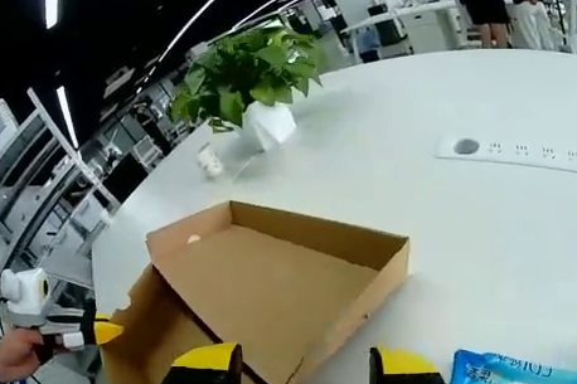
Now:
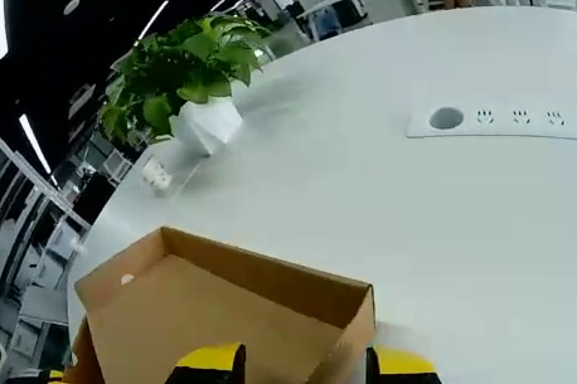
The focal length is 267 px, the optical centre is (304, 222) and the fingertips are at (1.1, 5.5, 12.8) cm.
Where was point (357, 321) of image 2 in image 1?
[392, 264]
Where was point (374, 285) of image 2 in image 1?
[410, 238]
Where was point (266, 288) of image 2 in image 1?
[320, 244]
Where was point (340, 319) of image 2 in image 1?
[379, 263]
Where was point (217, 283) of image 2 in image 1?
[276, 244]
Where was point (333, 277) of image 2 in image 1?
[378, 231]
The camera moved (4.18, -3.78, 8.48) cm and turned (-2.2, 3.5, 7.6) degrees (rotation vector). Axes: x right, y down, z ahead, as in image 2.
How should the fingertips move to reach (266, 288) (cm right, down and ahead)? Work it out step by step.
In image 1: (320, 244)
Lens distortion: small
Corrected for the turn = (320, 244) rotated by (2.2, -3.5, -7.6) degrees = (306, 232)
Shift in y = 232 − 288 = -56 px
Pixels from centre = 232 − 222 = 10 px
Depth = (focal length × move down − pixels from centre × move ahead) / shift = (267 × (-3.78) − 10 × 8.48) / (-56) = (-1009.26 − 84.8) / (-56) = -1094.06 / (-56) = 19.5 cm
Right of the camera ≈ -2.8 cm
Down from the camera ≈ 5.0 cm
Offset = (right, down, depth) − fingertips = (-2.8, 5.0, 19.5) − (1.1, 5.5, 12.8) = (-3.9, -0.5, 6.7) cm
Is that point where the fingertips would close? no
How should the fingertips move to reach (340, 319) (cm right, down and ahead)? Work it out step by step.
In image 1: (379, 263)
Lens distortion: small
Corrected for the turn = (379, 263) rotated by (2.2, -3.5, -7.6) degrees = (365, 243)
Shift in y = 243 − 319 = -76 px
Pixels from centre = 243 − 222 = 21 px
Depth = (focal length × move down − pixels from centre × move ahead) / shift = (267 × (-3.78) − 21 × 8.48) / (-76) = (-1009.26 − 178.08) / (-76) = -1187.34 / (-76) = 15.6 cm
Right of the camera ≈ 2.3 cm
Down from the camera ≈ 6.0 cm
Offset = (right, down, depth) − fingertips = (2.3, 6.0, 15.6) − (1.1, 5.5, 12.8) = (1.2, 0.5, 2.8) cm
Is that point where the fingertips would close? no
